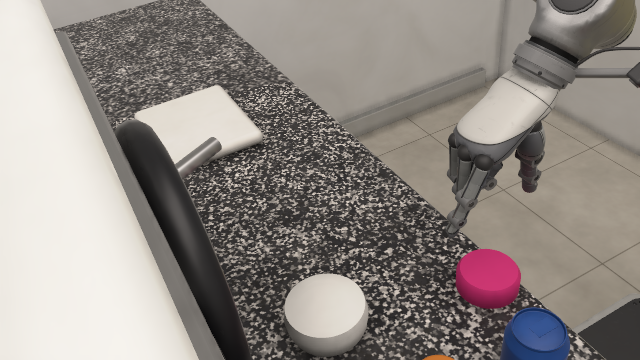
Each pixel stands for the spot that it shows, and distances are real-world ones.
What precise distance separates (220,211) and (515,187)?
1561mm

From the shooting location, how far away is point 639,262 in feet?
6.01

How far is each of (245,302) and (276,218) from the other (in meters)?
0.16

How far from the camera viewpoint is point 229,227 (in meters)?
0.85

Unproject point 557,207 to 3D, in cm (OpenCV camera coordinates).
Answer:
(84.4, 9.8, 206.3)

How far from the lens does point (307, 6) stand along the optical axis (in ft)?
6.94

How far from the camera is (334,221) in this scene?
0.84m

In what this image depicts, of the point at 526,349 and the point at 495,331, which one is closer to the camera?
the point at 526,349

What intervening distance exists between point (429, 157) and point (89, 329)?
7.521 ft

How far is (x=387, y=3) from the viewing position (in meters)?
2.28

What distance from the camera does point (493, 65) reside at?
2751 mm

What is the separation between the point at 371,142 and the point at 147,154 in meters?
2.07

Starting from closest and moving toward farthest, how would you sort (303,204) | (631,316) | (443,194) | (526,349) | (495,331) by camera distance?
(526,349)
(495,331)
(303,204)
(631,316)
(443,194)

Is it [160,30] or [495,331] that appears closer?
[495,331]

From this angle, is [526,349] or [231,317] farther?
[526,349]

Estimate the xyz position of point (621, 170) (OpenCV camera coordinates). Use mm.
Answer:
(1135, -36, 2184)

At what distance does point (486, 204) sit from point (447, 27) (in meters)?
0.84

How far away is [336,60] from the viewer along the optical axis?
2.30 metres

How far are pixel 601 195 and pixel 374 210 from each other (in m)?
1.55

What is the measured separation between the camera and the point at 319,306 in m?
0.66

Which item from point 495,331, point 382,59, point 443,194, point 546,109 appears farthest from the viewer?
point 382,59

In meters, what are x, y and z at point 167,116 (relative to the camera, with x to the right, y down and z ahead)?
(-0.281, -0.117, 1.069)

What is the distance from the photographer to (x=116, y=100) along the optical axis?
3.901 ft
